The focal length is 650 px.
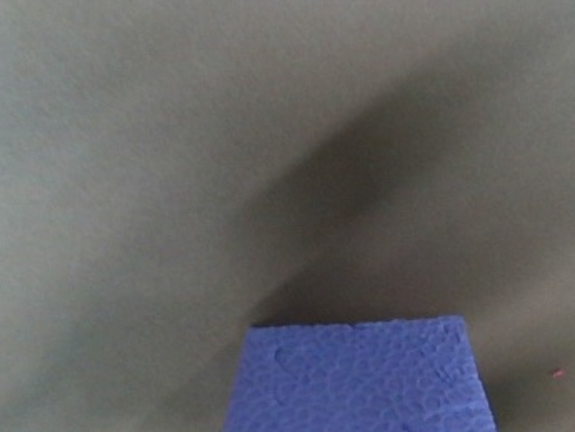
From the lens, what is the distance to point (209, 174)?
15.9 cm

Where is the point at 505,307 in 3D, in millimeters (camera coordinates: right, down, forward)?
(59, 25, 168)

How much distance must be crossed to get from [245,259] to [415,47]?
6.7 cm

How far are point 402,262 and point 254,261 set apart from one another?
0.038 m

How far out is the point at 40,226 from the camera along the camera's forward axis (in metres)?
0.168

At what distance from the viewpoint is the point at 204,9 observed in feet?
0.471

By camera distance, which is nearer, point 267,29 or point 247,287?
point 267,29

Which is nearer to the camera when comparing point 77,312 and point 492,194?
point 492,194

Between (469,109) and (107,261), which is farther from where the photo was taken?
(107,261)

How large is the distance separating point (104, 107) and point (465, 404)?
10.6 centimetres

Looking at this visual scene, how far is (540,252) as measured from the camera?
6.33 inches

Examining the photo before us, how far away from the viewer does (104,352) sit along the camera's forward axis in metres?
0.182

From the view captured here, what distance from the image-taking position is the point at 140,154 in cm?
15.8

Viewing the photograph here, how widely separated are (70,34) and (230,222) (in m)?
0.055

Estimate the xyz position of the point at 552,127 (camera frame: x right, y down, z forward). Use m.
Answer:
(0.063, -0.021, 0.147)

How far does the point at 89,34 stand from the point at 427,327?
108 millimetres

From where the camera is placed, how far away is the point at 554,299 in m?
0.166

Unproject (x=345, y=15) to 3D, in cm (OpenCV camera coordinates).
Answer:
(1.3, -4.4, 14.1)

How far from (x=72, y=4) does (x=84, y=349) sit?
89mm

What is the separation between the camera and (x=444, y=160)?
153mm

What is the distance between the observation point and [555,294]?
0.165m
